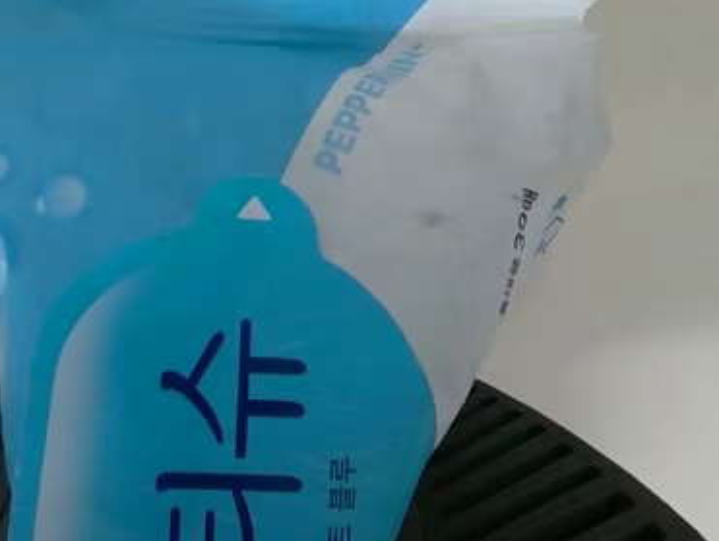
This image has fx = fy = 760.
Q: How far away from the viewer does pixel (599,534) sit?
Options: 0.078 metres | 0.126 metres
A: 0.078 metres
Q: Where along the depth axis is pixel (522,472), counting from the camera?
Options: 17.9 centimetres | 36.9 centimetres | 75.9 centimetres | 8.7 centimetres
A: 8.7 centimetres
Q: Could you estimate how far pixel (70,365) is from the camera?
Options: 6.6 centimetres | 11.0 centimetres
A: 6.6 centimetres
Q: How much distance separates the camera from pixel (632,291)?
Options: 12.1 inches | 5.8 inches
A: 5.8 inches
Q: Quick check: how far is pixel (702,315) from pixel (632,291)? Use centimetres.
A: 1.5 centimetres.
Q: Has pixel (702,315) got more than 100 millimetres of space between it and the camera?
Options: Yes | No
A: Yes
